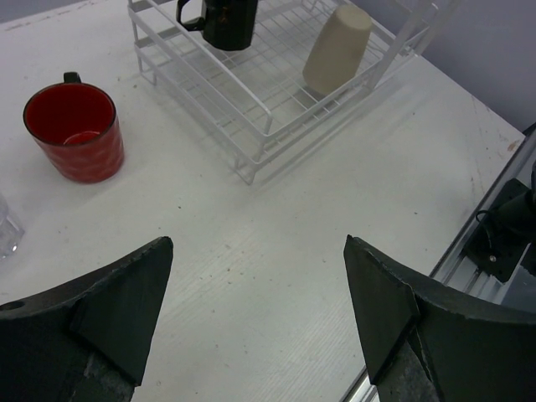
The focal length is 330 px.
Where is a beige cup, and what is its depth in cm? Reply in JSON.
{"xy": [337, 52], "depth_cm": 44.2}
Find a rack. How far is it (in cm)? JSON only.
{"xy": [254, 98], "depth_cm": 33.3}
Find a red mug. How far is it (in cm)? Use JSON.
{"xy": [71, 121], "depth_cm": 39.5}
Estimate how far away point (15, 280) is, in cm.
33.4
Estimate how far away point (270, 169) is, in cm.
47.0
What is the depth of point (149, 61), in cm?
46.2
